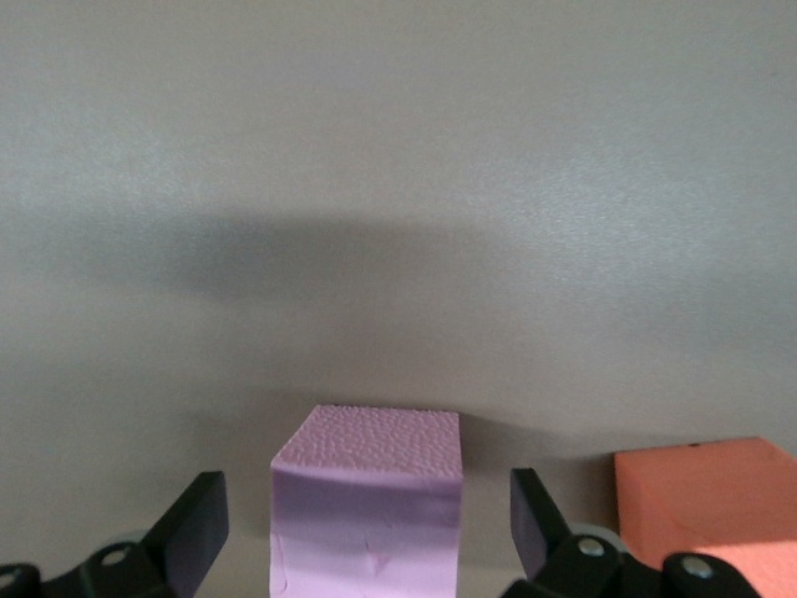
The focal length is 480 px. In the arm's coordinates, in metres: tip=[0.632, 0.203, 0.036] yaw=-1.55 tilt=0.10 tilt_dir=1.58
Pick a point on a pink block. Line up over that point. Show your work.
Pink block: at (366, 492)
Spot straight below the gripper: (369, 476)
Gap right in the picture ≈ 0.002 m
Gap up in the picture ≈ 0.003 m
Picture right, in the arm's axes = (cos(yaw), sin(yaw)) = (cos(-1.55), sin(-1.55)) = (0.021, -1.000)
Picture up, in the arm's axes = (-sin(yaw), cos(yaw)) = (1.000, 0.021)
Move = gap right * picture right + gap up * picture up = 0.002 * (0.021, -1.000) + 0.003 * (1.000, 0.021) = (0.003, -0.002) m
Target = tip + move = (0.632, 0.203) + (0.003, -0.002) = (0.635, 0.201) m
Length of the move = sqrt(0.003^2 + (-0.002)^2) = 0.004 m
Lined up before moving (within 0.02 m)? 0.004 < 0.02, so yes
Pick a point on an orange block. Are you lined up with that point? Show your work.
Orange block: at (702, 506)
Spot straight below the gripper: (369, 476)
Gap right in the picture ≈ 0.112 m
Gap up in the picture ≈ -0.009 m
Picture right, in the arm's axes = (cos(yaw), sin(yaw)) = (cos(-1.55), sin(-1.55)) = (0.021, -1.000)
Picture up, in the arm's axes = (-sin(yaw), cos(yaw)) = (1.000, 0.021)
Move = gap right * picture right + gap up * picture up = 0.112 * (0.021, -1.000) + (-0.009) * (1.000, 0.021) = (-0.007, -0.112) m
Target = tip + move = (0.632, 0.203) + (-0.007, -0.112) = (0.625, 0.091) m
Length of the move = sqrt((-0.007)^2 + (-0.112)^2) = 0.112 m
Lined up (within 0.02 m)? 0.112 >= 0.02, so no
